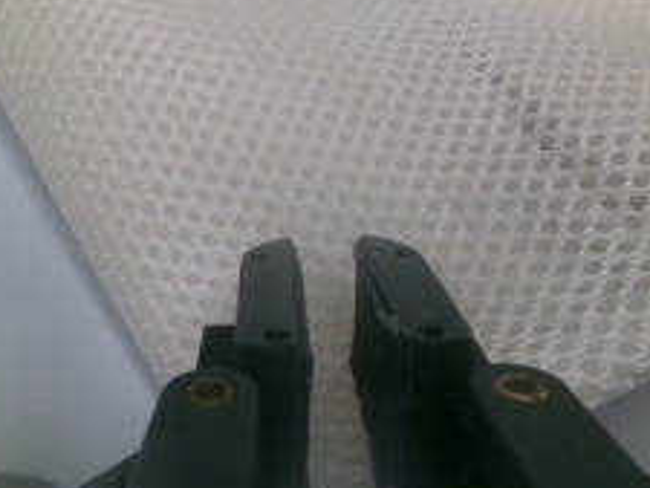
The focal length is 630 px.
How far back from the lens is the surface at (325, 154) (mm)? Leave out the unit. 135
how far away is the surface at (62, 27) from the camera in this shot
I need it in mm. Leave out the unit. 148
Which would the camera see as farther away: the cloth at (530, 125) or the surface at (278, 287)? cloth at (530, 125)
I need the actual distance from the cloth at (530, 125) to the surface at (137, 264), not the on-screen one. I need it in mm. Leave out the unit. 91
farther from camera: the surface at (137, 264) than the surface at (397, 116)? No
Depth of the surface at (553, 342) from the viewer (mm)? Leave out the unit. 111
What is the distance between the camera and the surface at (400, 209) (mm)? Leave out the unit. 130
